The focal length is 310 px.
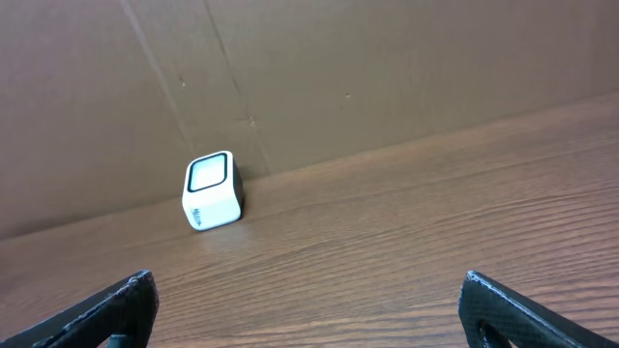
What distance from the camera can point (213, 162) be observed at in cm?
56.6

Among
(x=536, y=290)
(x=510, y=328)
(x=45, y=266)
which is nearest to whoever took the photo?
(x=510, y=328)

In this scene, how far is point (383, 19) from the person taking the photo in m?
0.523

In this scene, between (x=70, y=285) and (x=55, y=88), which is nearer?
(x=70, y=285)

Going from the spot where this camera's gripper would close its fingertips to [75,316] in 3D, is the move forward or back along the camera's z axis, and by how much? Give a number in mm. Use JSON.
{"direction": "back", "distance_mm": 30}

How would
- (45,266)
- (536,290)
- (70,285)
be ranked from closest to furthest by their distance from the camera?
1. (536,290)
2. (70,285)
3. (45,266)

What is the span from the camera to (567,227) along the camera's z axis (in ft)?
1.040

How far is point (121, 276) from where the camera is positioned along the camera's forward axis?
479 mm

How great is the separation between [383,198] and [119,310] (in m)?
0.415

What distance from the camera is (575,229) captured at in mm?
311

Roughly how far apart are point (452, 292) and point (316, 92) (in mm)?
412

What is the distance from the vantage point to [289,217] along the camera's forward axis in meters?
0.492

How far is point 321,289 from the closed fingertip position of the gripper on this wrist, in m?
0.262

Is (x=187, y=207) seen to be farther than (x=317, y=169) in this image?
No

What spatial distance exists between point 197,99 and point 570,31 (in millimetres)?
656

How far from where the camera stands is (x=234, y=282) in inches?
15.40

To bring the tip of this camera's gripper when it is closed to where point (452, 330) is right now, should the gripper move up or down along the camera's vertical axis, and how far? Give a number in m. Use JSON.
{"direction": "down", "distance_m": 0.096}

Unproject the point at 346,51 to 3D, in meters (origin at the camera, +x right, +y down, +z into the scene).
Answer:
(0.070, -0.213, 0.550)

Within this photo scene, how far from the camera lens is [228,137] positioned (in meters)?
0.640

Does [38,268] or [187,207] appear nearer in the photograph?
[187,207]

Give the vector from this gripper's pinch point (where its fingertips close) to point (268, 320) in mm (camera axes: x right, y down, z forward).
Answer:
(-39, 118, 229)

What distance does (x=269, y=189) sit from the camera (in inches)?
23.59

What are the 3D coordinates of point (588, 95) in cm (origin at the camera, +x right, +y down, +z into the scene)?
(49.8, -13.7, 55.0)

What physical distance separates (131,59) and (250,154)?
28.3cm

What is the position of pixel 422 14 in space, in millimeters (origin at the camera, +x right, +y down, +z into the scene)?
(191, -261, 516)

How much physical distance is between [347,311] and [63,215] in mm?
791

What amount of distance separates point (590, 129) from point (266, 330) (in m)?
0.537
